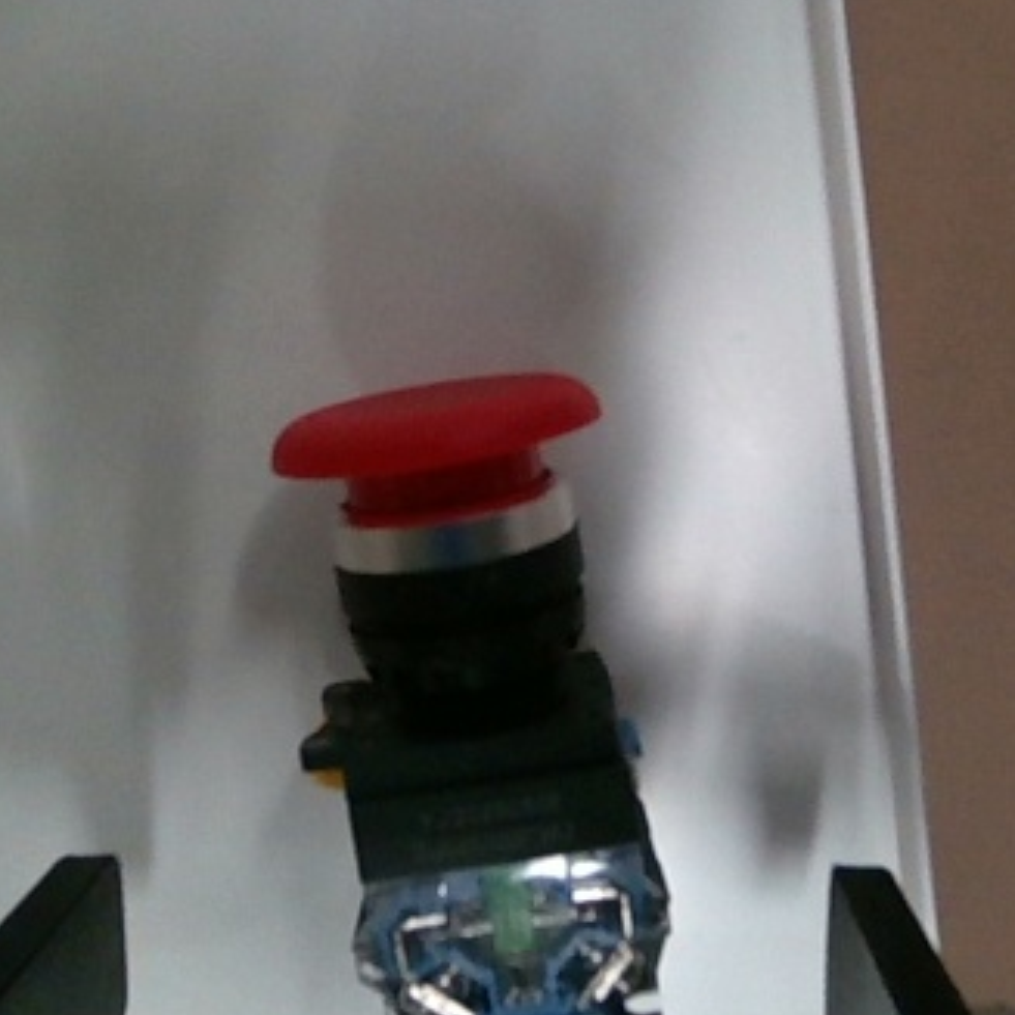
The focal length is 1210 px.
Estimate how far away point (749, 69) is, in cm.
16.5
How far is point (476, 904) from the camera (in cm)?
14.1
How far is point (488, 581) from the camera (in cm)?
14.1
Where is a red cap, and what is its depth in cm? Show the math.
Location: (439, 433)
Opposite edges: (288, 475), (570, 433)
Size in the image = √((570 - 288)² + (475 - 433)²) = 285 px
True size ≈ 3.4 cm
Depth = focal length · true size / size in the image = 1210 · 3.4 / 285 = 14.4 cm
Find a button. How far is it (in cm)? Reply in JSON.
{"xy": [467, 703], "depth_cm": 14.3}
